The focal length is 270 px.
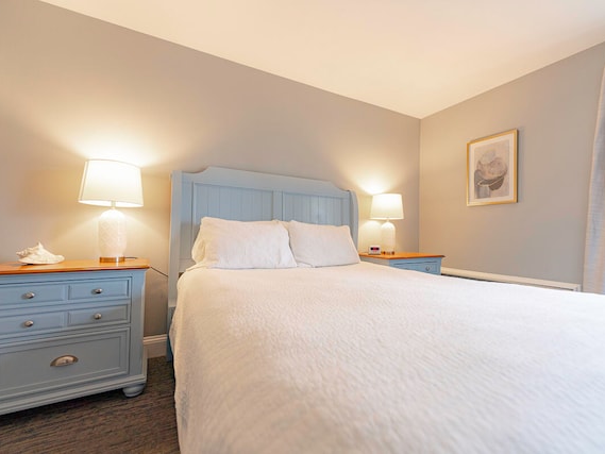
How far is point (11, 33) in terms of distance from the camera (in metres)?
1.76

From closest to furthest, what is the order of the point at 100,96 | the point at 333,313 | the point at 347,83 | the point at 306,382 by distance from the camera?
1. the point at 306,382
2. the point at 333,313
3. the point at 100,96
4. the point at 347,83

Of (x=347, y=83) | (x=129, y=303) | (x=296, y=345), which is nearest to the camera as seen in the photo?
(x=296, y=345)

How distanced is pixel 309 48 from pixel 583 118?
2218 millimetres

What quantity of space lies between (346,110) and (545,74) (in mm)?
1735

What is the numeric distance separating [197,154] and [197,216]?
539mm

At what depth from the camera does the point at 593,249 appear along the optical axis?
2.01 m

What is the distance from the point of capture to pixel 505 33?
200 centimetres

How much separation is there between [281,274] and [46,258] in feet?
4.29

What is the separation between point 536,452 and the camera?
0.31m

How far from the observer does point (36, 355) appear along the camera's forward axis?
4.51ft

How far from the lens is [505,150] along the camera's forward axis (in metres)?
2.59

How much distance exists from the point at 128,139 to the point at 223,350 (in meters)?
2.00

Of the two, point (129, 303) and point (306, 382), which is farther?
point (129, 303)

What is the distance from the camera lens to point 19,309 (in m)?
1.34

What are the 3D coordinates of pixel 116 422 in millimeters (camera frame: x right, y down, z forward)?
(-909, 955, 1351)

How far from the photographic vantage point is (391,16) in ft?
6.18

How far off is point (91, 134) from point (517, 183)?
351cm

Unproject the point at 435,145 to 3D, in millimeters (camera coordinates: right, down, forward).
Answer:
(1607, -992, 3307)

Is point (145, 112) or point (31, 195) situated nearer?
point (31, 195)

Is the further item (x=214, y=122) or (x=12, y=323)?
(x=214, y=122)

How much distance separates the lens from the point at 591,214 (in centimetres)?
202

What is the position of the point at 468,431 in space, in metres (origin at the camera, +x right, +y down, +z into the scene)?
(0.20, 0.25, 0.34)
